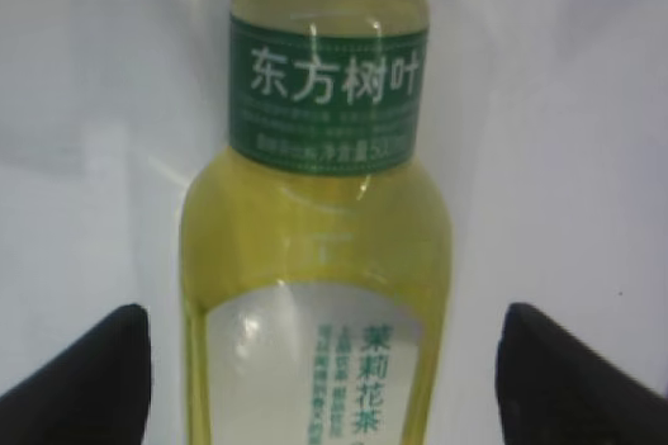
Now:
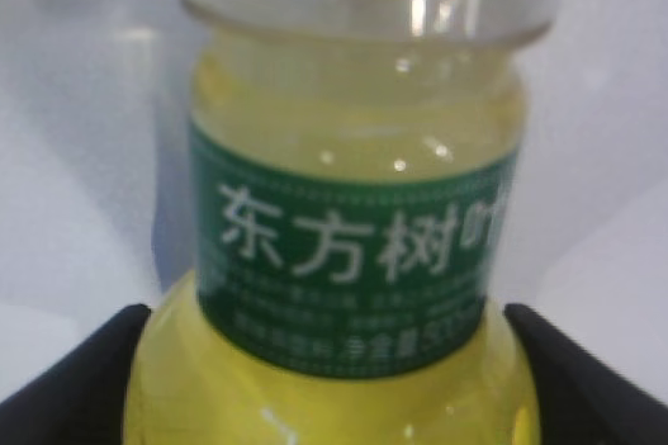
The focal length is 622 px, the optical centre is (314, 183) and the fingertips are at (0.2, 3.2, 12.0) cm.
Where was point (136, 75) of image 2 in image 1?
[189, 23]
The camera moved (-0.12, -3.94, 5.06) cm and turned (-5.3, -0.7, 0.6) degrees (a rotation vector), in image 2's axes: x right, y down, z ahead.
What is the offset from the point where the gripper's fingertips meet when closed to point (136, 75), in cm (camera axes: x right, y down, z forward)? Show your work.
Same point in image 1: (189, 23)
Lens distortion: small
With the camera's turn undone = (189, 23) rotated by (5.3, 0.7, -0.6) degrees = (191, -38)
Disparity in y = -38 − 75 = -113 px
Pixels from centre = -38 − 183 = -221 px
Depth = (focal length × move down − pixels from centre × move ahead) / disparity = (622 × (-3.94) − (-221) × 5.06) / (-113) = (-2450.68 − (-1118.26)) / (-113) = -1332.42 / (-113) = 11.8 cm
Right of the camera = (x − centre x) × depth / focal length = (136 − 314) × 11.8 / 622 = -3.4 cm
Down from the camera = (y − centre y) × depth / focal length = (75 − 183) × 11.8 / 622 = -2.0 cm
Offset = (right, down, depth) − fingertips = (-3.4, -2.0, 11.8) − (0.2, 3.2, 12.0) = (-3.6, -5.2, -0.2) cm
Is that point where the fingertips would close? no
